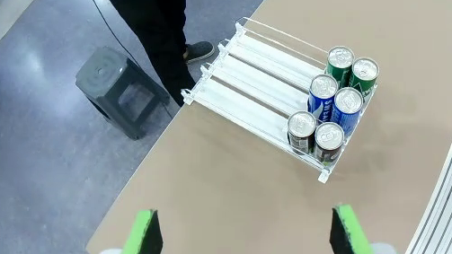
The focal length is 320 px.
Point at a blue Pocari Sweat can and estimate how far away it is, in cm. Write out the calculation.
Pixel: (323, 83)
Endpoints: (309, 94), (334, 100)
Size in pixels = sqrt((334 - 309)**2 + (100 - 94)**2) = 26 px
True size ~ 4.6 cm
Depth = focal length * true size / size in pixels = 320 * 4.6 / 26 = 56.6 cm
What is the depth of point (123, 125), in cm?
161.6
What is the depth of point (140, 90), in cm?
187.6
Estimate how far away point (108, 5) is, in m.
2.31
